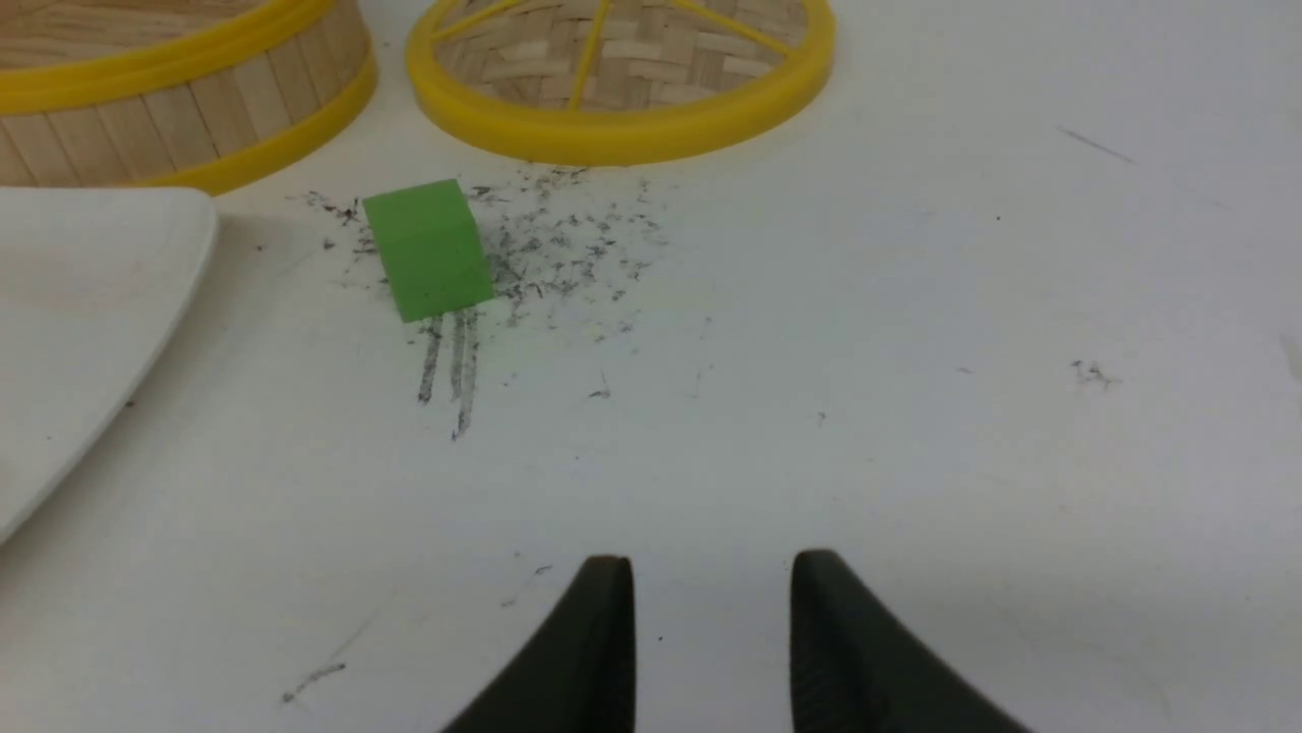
Operator: 10 millimeters of clearance, enough for the green cube at (426, 247)?
Robot: No
Operator: dist the plate at (91, 305) to the green cube at (426, 247), in mm?
Robot: 133
Operator: What distance is the green cube at (426, 247) from the camera at, in mm?
Robot: 324
